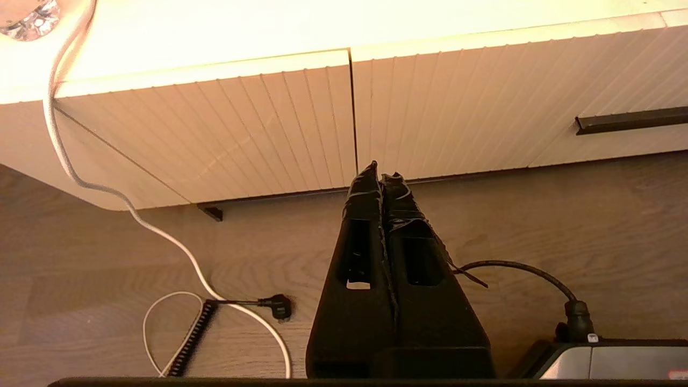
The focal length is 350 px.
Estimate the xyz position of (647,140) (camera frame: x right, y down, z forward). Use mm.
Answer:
(524, -99, 598)

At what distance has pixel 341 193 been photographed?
808 millimetres

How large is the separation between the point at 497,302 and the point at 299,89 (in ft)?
1.836

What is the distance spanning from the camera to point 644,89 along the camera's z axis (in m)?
0.453

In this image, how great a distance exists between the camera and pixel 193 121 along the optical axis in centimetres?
41.2

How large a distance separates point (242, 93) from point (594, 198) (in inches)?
29.34

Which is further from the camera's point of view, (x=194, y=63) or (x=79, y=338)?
(x=79, y=338)

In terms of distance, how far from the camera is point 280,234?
0.804 metres

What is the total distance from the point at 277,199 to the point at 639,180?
797 millimetres

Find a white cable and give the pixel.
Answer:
[173,239]

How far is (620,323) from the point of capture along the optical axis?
64.7cm

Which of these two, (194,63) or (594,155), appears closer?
(194,63)

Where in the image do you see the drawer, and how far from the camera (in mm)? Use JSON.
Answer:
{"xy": [510, 107], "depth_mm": 457}

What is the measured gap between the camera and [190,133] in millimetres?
433

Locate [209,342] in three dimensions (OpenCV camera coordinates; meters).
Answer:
(-0.281, 0.302, 0.735)

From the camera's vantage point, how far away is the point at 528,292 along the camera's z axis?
0.682 m

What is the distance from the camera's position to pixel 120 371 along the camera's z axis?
720 millimetres

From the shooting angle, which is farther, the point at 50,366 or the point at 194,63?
the point at 50,366

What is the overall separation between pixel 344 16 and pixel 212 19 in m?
0.139
